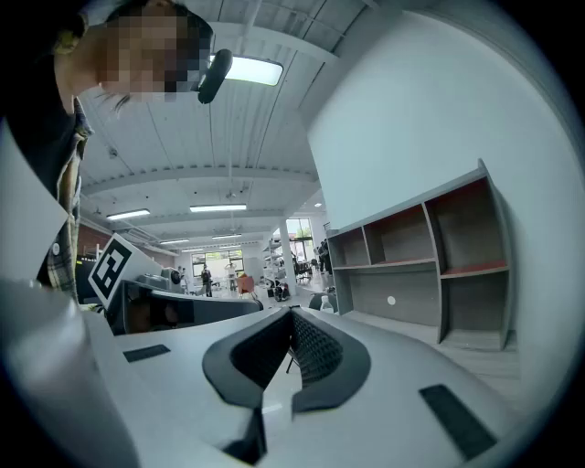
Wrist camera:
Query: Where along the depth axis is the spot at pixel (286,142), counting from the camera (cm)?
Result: I'd say 188.4cm.
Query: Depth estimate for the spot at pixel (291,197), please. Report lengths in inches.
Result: That's 146.9in.
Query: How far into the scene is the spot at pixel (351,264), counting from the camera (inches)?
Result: I'd say 36.3in.
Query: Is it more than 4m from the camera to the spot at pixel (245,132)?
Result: no
